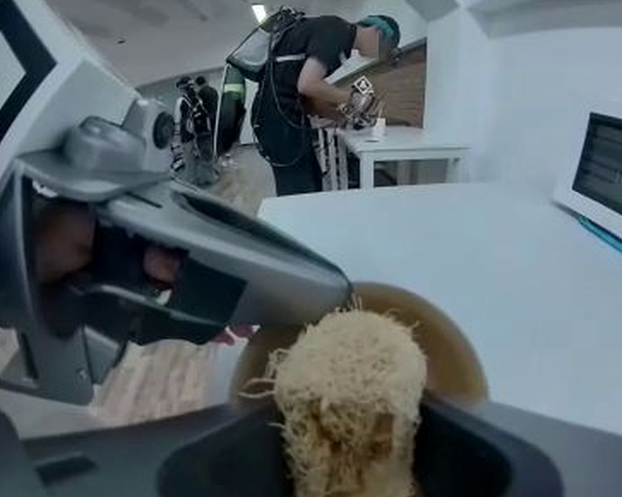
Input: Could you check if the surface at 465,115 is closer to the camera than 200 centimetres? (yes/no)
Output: Yes
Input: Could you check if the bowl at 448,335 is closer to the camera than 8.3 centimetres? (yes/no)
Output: No
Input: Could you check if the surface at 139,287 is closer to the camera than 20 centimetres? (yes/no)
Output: Yes
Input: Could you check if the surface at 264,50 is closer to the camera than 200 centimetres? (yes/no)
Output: Yes
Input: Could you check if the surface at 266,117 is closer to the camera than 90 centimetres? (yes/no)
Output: No
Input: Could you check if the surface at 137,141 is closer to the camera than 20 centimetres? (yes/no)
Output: Yes
